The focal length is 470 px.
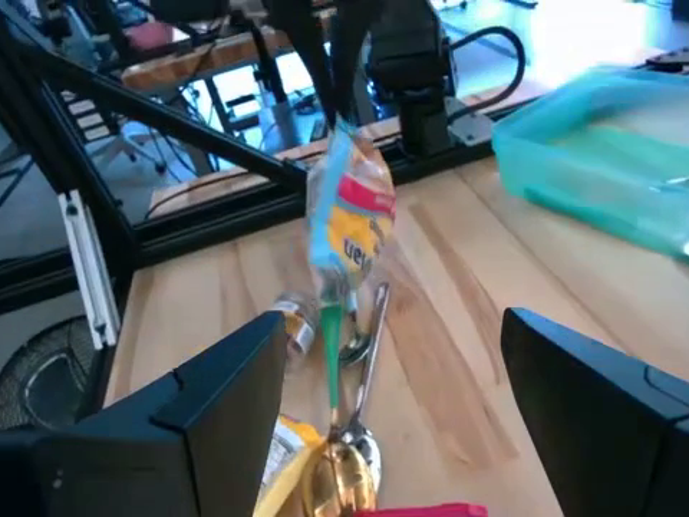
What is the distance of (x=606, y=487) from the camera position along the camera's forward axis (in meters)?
0.074

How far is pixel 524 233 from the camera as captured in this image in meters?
0.419

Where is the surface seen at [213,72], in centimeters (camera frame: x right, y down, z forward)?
(-39.4, -56.0, 141.4)

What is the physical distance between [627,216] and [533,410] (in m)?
0.340

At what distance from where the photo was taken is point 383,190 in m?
0.314

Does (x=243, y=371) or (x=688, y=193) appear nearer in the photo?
(x=243, y=371)

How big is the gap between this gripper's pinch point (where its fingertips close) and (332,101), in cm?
22.2

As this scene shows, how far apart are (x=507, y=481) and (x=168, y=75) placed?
56.88 inches

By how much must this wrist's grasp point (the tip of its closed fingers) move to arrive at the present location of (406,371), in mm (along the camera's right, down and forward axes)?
(30, 62, 223)

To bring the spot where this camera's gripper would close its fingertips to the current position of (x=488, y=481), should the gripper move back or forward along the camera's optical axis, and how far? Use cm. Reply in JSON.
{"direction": "forward", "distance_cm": 15.1}

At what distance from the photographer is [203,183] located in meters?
0.634

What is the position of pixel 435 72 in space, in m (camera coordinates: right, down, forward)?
(0.090, -0.183, 0.456)

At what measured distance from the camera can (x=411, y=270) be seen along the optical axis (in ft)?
1.365

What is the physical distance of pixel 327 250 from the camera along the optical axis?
0.277 m

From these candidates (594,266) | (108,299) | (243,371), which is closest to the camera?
(243,371)

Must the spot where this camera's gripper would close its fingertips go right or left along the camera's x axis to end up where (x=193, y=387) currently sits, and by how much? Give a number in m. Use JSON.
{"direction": "left", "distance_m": 0.037}

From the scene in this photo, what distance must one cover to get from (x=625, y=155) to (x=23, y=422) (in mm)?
1168

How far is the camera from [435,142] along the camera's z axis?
0.523 metres

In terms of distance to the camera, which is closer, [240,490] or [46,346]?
[240,490]

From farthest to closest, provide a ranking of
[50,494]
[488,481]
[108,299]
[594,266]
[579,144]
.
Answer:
1. [579,144]
2. [108,299]
3. [594,266]
4. [488,481]
5. [50,494]

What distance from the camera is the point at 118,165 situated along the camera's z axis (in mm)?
3264

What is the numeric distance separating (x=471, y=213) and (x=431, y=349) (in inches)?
6.91

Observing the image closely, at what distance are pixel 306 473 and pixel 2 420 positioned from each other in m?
1.001

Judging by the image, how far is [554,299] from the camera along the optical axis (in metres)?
0.350

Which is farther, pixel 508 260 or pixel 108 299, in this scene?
pixel 108 299

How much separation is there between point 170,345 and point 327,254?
8.33 inches

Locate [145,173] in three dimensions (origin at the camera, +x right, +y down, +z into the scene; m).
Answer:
(-1.268, -0.546, 3.021)
